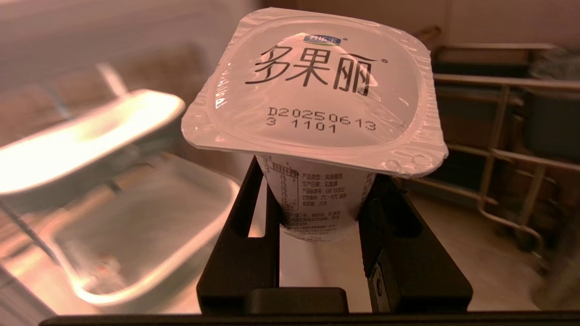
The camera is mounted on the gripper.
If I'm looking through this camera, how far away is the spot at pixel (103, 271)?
54.0 cm
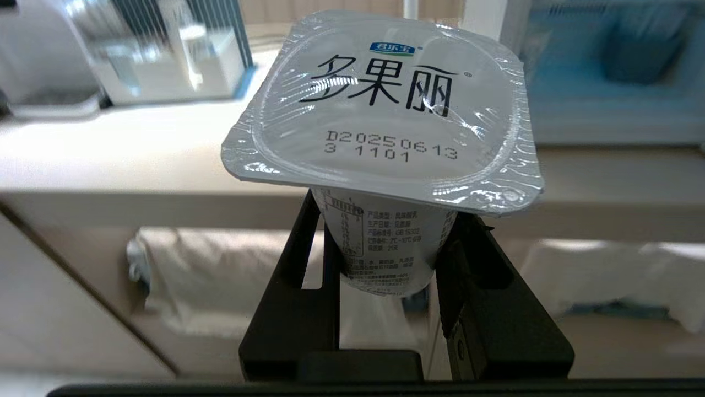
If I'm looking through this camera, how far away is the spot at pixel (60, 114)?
77.7 cm
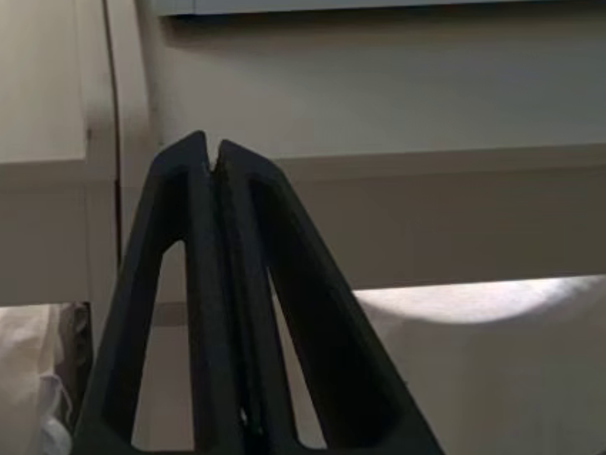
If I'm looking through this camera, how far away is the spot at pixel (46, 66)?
49.5 cm
